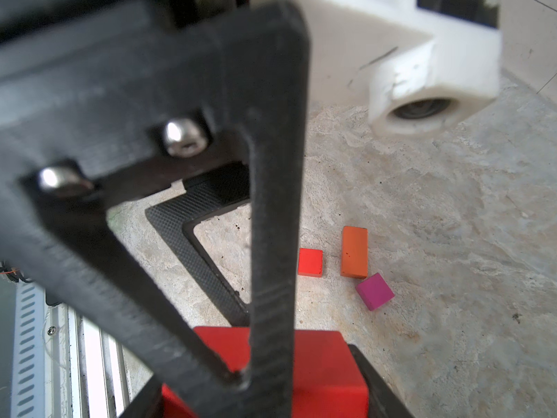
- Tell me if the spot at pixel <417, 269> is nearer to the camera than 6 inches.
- No.
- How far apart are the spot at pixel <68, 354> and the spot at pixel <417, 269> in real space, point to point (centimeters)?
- Roughly 44.9 centimeters.
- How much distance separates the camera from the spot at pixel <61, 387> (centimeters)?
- Roughly 24.8 centimeters.
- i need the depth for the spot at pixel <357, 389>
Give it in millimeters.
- Roughly 66 millimeters.
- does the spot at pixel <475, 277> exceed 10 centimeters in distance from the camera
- Yes.
